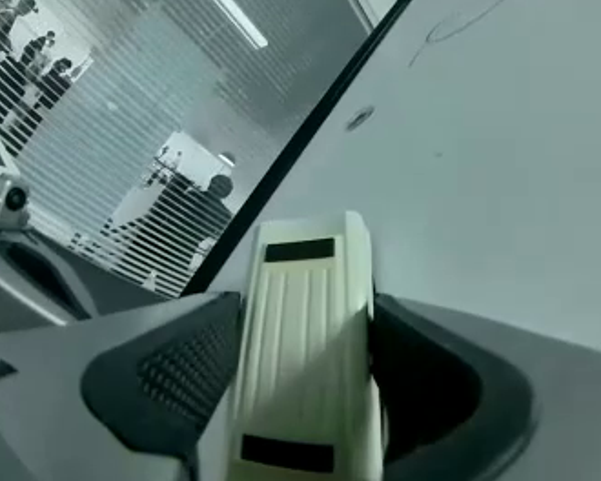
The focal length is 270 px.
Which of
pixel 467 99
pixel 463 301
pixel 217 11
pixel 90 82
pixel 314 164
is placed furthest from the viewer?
pixel 217 11

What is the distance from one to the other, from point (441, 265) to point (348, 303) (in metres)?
0.043

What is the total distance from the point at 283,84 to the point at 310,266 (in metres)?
0.915

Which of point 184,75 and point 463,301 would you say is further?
point 184,75

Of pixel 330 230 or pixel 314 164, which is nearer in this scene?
pixel 330 230

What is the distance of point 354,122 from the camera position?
17.4cm

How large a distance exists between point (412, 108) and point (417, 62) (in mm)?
51

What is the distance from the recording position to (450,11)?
0.541ft

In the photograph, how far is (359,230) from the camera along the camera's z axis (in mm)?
109

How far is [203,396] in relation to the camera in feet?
0.274

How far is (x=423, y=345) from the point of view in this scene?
70 millimetres

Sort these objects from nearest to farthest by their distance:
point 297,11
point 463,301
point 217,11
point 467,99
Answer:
point 463,301 < point 467,99 < point 217,11 < point 297,11

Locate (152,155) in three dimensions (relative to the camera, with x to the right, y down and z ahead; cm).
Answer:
(-44.1, -22.9, 72.7)

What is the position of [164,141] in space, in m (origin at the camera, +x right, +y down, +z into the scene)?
(-0.407, -0.275, 0.728)

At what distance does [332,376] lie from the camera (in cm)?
9.2

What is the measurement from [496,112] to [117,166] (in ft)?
2.833

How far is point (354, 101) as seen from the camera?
0.604 feet

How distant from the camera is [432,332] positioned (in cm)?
6.9

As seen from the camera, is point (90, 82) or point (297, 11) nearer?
point (90, 82)

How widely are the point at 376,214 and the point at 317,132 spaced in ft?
0.299

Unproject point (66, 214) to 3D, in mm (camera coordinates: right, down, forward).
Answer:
(-672, -36, 665)

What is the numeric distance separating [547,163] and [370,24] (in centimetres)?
123.3

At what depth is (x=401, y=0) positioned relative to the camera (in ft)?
0.697
